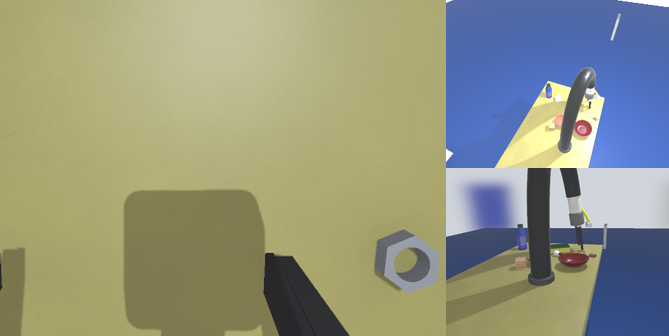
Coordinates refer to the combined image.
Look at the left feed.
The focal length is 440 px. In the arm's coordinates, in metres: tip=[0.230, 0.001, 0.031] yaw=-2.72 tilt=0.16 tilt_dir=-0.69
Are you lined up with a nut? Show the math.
Nut: pixel (421, 268)
Spot straight below the gripper: (142, 251)
Error right in the image ≈ 0.073 m
Error up in the image ≈ -0.001 m
Image right, in the arm's axes = (cos(yaw), sin(yaw)) = (cos(-2.72), sin(-2.72)) = (-0.912, -0.409)
Image up, in the arm's axes = (-sin(yaw), cos(yaw)) = (0.409, -0.912)
Move = error right × image right + error up × image up = 0.073 × (-0.912, -0.409) + (-0.001) × (0.409, -0.912) = (-0.067, -0.029) m
Target = tip + move = (0.230, 0.001) + (-0.067, -0.029) = (0.163, -0.028) m
Distance to move = √((-0.067)² + (-0.029)²) = 0.073 m
Lined up (within 0.02 m)? 0.073 ≥ 0.02, so no
